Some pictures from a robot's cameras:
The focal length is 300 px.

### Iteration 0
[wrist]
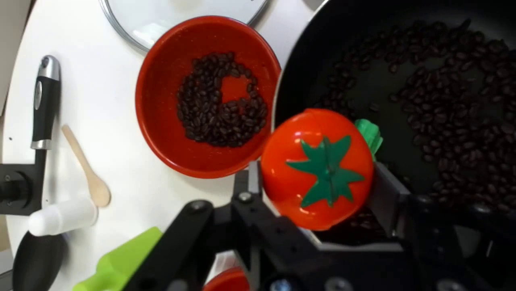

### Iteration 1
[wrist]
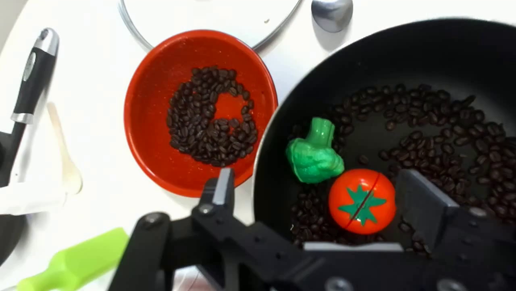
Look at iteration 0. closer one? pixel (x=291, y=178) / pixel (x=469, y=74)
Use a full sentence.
Between pixel (x=291, y=178) and pixel (x=469, y=74), the lens is nearest to pixel (x=291, y=178).
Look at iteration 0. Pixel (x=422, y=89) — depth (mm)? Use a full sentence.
Relative to the camera, pixel (x=422, y=89) sits at a depth of 295 mm.
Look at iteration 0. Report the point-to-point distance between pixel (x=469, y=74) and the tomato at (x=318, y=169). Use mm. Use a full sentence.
distance from pixel (x=469, y=74) to the tomato at (x=318, y=169) is roughly 242 mm
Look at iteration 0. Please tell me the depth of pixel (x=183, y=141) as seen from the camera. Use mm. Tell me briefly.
Pixel (x=183, y=141) appears at a camera distance of 349 mm.
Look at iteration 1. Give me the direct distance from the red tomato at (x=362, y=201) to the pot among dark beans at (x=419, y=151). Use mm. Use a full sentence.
The estimated distance from the pot among dark beans at (x=419, y=151) to the red tomato at (x=362, y=201) is 93 mm.
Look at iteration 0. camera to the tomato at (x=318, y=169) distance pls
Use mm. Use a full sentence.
Seen from the camera, the tomato at (x=318, y=169) lies at a depth of 140 mm.
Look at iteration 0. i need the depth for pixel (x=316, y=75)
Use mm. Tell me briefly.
Pixel (x=316, y=75) sits 307 mm from the camera.
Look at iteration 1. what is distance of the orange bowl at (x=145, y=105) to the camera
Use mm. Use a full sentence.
The camera sees the orange bowl at (x=145, y=105) at a depth of 326 mm.
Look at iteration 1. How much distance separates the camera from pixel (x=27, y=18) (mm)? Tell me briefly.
The distance between the lens and pixel (x=27, y=18) is 419 mm.
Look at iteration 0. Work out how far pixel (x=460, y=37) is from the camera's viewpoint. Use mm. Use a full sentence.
Relative to the camera, pixel (x=460, y=37) sits at a depth of 284 mm.
